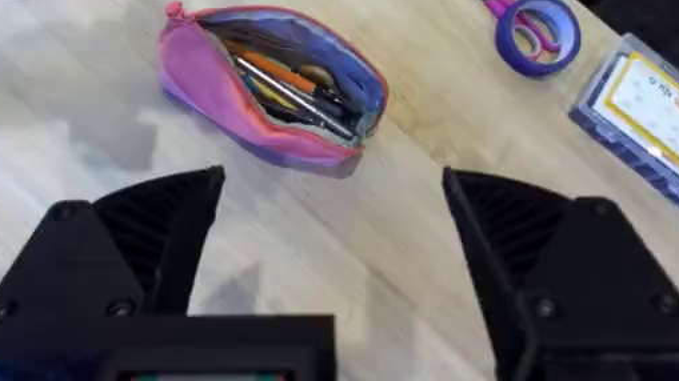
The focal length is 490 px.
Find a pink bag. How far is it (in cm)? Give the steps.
Location: (199, 79)
Opposite edges: (160, 40), (382, 114)
Span in the image = √((382 − 160)² + (114 − 40)²) = 234 px
Physical span ≈ 22.2 cm
Distance = focal length × physical span / span in the image = 490 × 22.2 / 234 = 46.5 cm
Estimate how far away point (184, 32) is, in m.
0.43
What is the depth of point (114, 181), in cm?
45.8
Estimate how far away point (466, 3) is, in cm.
60.3
